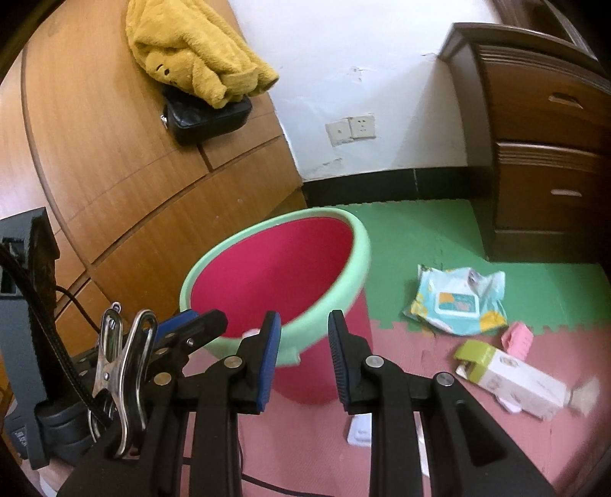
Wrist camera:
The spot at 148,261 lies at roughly 43.6 cm from the camera.
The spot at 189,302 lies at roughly 26.5 cm from the camera.
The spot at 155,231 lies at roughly 44.9 cm from the camera.
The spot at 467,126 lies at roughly 47.6 cm from the camera.
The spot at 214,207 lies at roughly 59.0 cm from the camera.
